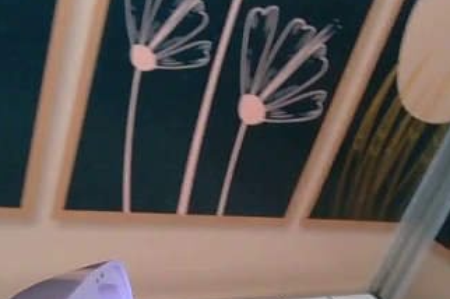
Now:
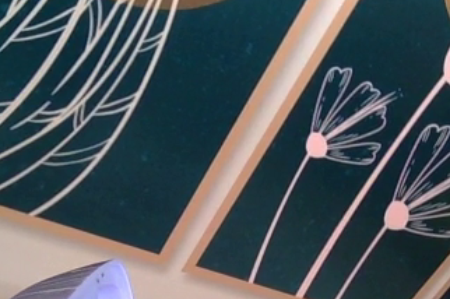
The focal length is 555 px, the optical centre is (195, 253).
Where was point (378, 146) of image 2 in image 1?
[207, 43]
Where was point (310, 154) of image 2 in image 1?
[140, 68]
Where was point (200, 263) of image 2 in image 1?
[68, 206]
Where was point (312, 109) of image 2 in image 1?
[124, 21]
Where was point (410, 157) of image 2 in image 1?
[244, 47]
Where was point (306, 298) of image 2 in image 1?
[189, 213]
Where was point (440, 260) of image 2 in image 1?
[311, 143]
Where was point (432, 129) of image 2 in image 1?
[257, 13]
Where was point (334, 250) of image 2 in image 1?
[201, 159]
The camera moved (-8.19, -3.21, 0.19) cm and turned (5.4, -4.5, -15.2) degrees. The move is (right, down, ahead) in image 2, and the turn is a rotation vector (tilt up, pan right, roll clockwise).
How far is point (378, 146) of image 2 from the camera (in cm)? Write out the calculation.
In image 1: (207, 43)
Lens distortion: small
Corrected for the turn = (207, 43) rotated by (-5.4, 4.5, 15.2) degrees = (296, 115)
Disparity in x = 296 - 378 = -82 px
Pixels from centre = 296 - 195 = 101 px
Depth = (focal length · move right - pixels from centre · move ahead) / disparity = (555 · (-8.19) - 101 · 0.19) / (-82) = (-4545.45 - 19.19) / (-82) = -4564.64 / (-82) = 55.7 cm
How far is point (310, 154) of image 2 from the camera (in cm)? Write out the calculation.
In image 1: (140, 68)
Lens distortion: small
Corrected for the turn = (140, 68) rotated by (-5.4, 4.5, 15.2) degrees = (226, 122)
Disparity in x = 226 - 310 = -84 px
Pixels from centre = 226 - 195 = 31 px
Depth = (focal length · move right - pixels from centre · move ahead) / disparity = (555 · (-8.19) - 31 · 0.19) / (-84) = (-4545.45 - 5.89) / (-84) = -4551.34 / (-84) = 54.2 cm
